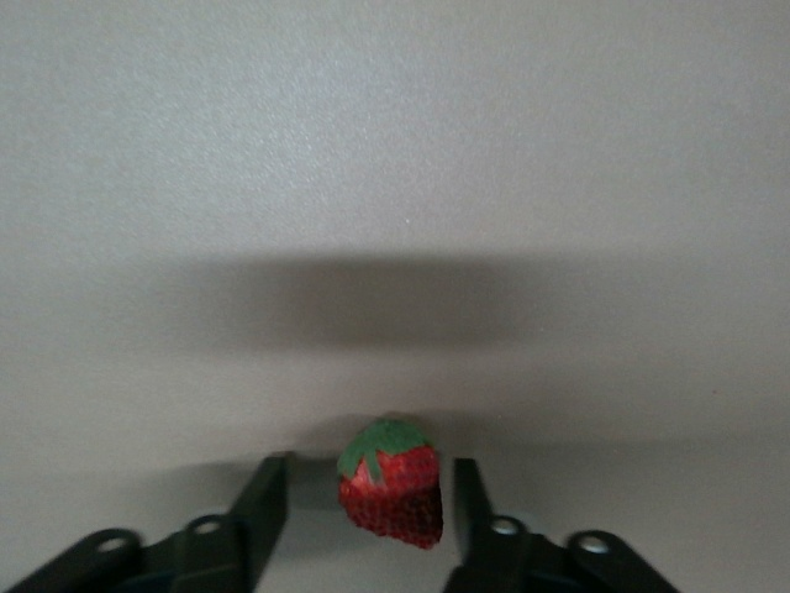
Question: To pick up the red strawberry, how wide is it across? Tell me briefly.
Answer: Probably around 0.029m.

